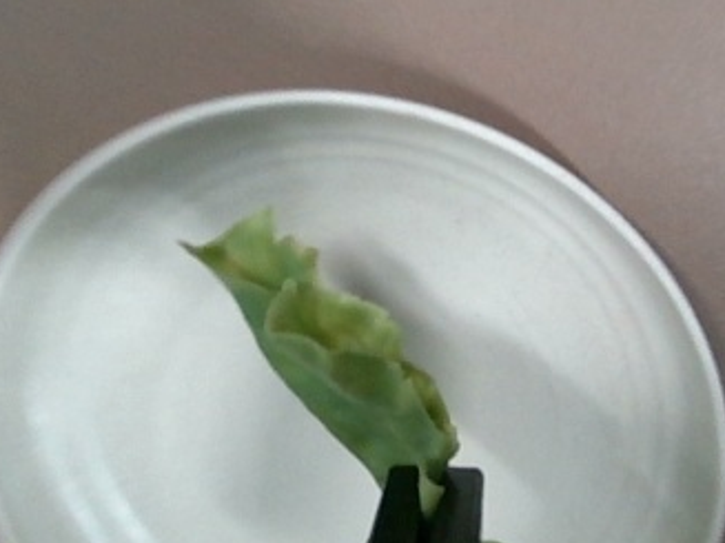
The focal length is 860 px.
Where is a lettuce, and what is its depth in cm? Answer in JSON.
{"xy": [329, 355], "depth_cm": 14.6}
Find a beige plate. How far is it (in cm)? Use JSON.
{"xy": [85, 413], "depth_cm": 24.0}
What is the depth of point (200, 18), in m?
0.22
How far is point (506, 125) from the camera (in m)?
0.22
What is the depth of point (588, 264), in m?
0.22
